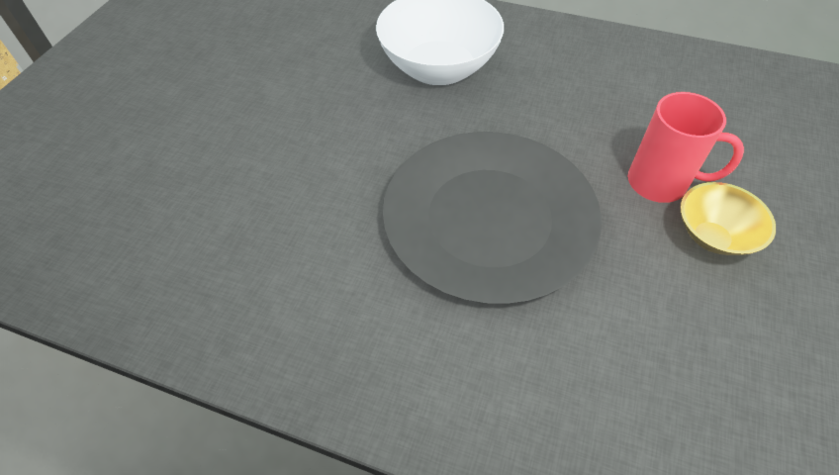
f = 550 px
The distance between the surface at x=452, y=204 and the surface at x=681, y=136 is 27cm.
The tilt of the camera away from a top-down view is 35 degrees.
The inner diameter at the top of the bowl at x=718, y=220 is 10cm.
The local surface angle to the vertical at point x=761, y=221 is 29 degrees.
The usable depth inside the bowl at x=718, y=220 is 4cm.
